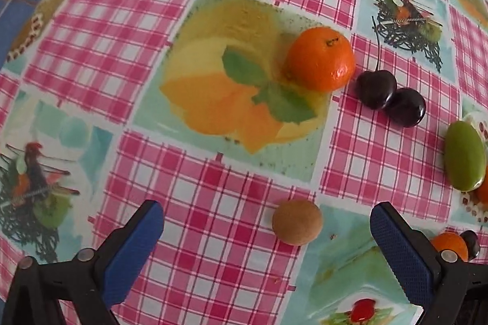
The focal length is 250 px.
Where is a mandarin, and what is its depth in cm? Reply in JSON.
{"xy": [320, 58], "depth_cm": 12.9}
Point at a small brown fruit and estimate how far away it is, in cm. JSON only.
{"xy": [297, 221], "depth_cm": 12.0}
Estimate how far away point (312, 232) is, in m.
0.118
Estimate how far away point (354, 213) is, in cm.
14.3
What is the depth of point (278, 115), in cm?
15.0
